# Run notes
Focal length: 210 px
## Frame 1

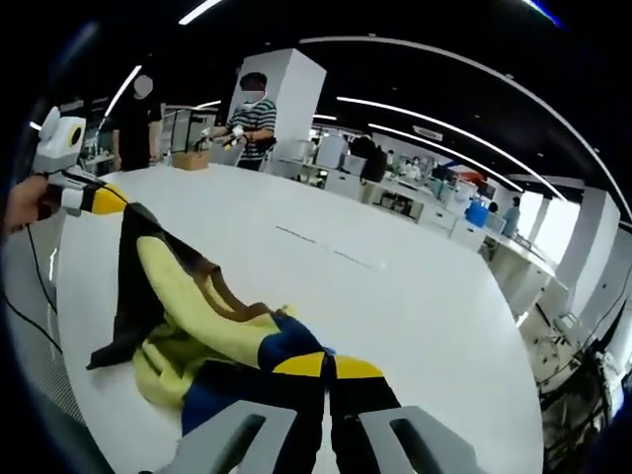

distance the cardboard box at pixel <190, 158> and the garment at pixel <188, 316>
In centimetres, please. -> Approximately 128.6 cm.
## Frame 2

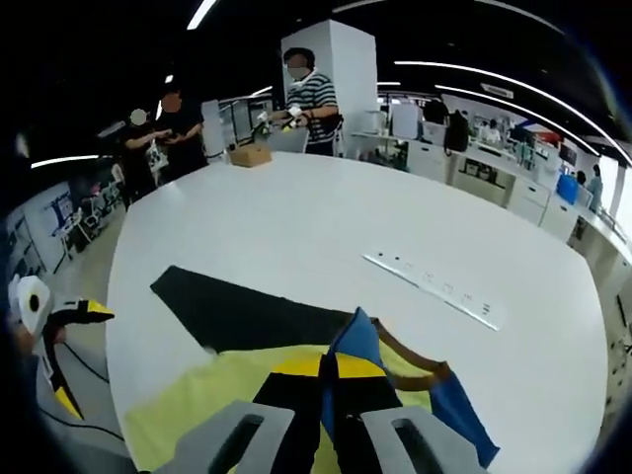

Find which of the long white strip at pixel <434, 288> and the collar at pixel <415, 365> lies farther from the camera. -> The farther one is the long white strip.
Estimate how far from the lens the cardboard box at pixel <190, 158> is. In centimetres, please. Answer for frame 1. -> Estimated at 99.2 cm.
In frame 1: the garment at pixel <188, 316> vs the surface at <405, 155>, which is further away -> The surface at <405, 155>, I'd say.
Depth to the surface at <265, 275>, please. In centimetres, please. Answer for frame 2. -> That's 38.2 cm.
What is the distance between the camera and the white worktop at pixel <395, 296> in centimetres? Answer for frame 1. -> Somewhere near 38.4 cm.
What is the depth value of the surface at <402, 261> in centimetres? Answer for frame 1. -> About 53.5 cm from the camera.
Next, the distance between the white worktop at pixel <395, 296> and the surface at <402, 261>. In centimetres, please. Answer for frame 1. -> My estimate is 17.9 cm.
